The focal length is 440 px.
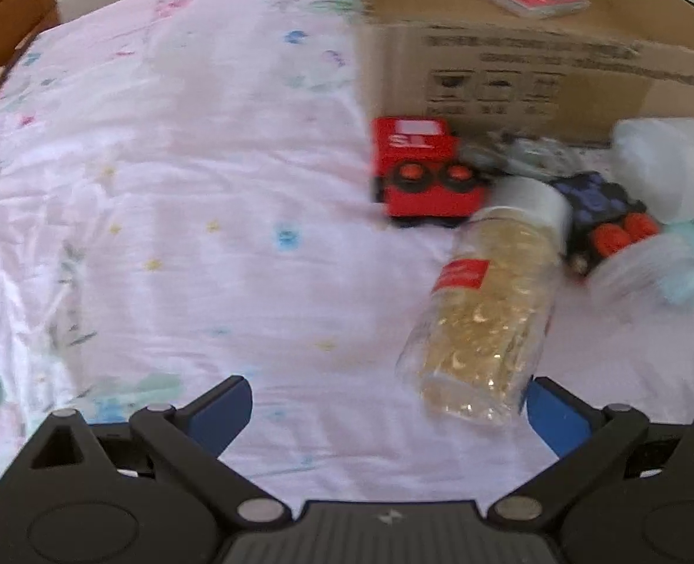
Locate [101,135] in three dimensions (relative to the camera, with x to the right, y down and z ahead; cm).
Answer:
(-15.6, -9.0, 23.4)

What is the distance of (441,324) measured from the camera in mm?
140

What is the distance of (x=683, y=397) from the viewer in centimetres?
15.3

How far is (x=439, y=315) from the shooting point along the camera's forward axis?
5.63 inches

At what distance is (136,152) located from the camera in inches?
8.84

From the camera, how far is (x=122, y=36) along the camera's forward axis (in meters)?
0.297

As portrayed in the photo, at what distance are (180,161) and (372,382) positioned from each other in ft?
0.507

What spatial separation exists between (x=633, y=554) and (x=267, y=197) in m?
0.201

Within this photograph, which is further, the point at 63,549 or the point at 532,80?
the point at 532,80

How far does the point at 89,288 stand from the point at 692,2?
0.718 m

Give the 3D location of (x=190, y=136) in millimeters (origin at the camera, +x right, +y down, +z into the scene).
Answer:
(-90, -82, 229)

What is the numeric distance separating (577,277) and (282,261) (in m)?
0.136

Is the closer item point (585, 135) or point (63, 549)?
point (63, 549)

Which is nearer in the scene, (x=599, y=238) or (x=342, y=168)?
(x=599, y=238)

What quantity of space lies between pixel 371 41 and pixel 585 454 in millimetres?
167

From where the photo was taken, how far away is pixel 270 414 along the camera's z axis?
16.1cm

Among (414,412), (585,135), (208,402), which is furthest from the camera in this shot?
(585,135)

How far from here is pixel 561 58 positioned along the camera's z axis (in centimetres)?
16.7

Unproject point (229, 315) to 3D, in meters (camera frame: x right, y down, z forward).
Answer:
(-0.050, 0.014, 0.181)

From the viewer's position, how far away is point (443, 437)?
155 millimetres

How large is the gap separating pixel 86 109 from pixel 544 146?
29.2 cm

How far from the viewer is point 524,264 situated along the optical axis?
0.147 m

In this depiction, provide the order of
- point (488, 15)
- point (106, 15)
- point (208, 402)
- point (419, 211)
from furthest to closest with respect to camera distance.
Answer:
point (106, 15) → point (488, 15) → point (419, 211) → point (208, 402)
